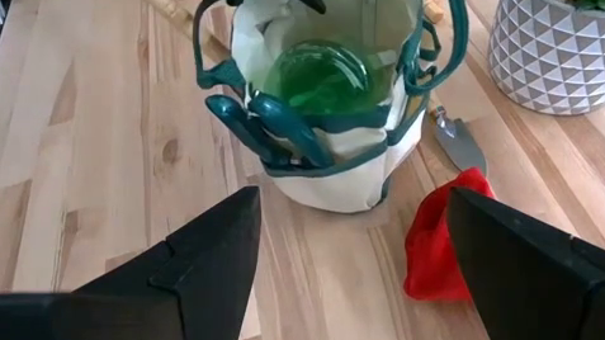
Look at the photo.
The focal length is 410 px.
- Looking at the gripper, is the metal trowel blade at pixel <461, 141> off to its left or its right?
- right
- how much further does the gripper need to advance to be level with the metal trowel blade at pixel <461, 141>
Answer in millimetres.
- ~266 millimetres
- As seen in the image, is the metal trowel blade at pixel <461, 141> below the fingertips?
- no
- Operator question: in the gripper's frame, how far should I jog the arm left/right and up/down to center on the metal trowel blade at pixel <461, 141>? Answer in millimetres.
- right: 120 millimetres / down: 90 millimetres
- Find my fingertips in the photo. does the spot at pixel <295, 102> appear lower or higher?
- higher
